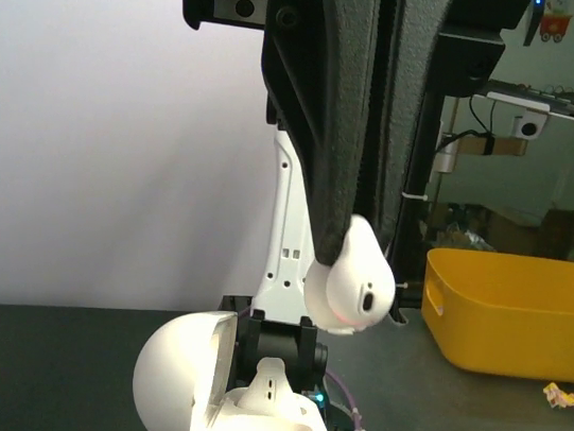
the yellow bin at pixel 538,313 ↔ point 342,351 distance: 10.4 inches.
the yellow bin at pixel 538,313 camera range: 24.2 inches.
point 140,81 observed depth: 26.3 inches.
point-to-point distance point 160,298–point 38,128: 13.0 inches.
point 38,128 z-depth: 26.1 inches.
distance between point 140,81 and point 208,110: 4.2 inches.
